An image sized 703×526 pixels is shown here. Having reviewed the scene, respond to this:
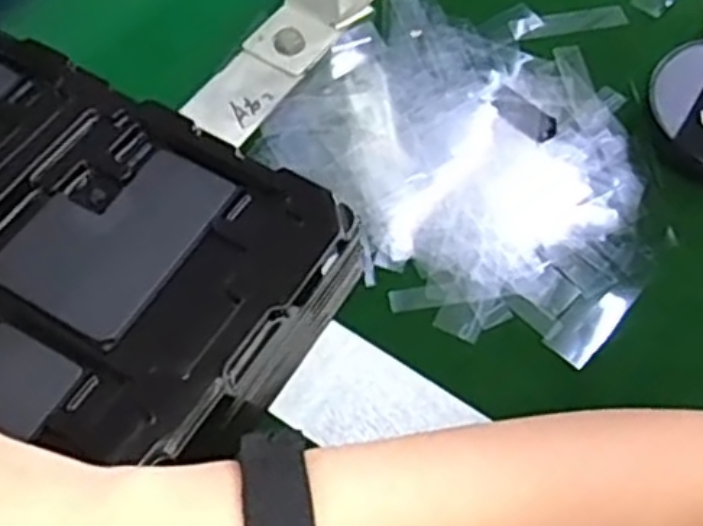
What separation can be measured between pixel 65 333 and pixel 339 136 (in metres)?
0.176

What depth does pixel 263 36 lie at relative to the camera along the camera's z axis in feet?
1.613

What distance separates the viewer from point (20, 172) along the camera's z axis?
395 mm

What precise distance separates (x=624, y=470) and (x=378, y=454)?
87mm

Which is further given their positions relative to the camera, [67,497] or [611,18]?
[611,18]

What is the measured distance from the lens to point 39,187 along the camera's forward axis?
15.48 inches

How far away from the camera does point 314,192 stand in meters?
0.378

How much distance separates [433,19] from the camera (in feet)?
1.652

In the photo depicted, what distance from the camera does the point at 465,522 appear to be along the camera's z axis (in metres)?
0.285

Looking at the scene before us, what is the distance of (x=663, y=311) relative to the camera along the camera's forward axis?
40.8 cm

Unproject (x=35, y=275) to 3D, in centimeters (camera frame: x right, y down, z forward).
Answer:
(-13.0, 0.5, 37.3)

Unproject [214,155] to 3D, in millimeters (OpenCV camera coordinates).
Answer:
(-61, -49, 396)

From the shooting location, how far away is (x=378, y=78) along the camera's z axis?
478 mm

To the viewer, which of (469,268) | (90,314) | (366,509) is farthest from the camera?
(469,268)

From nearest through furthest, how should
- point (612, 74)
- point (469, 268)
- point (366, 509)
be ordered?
point (366, 509), point (469, 268), point (612, 74)

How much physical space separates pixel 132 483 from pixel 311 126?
0.228m

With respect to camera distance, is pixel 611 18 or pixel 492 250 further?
pixel 611 18

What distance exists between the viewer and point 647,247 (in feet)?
1.390

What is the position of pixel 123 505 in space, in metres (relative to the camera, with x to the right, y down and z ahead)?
(-0.072, 0.077, 0.290)

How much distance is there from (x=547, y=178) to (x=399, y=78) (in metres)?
0.101

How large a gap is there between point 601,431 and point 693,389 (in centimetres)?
10.4

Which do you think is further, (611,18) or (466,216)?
(611,18)

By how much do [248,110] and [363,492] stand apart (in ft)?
0.813
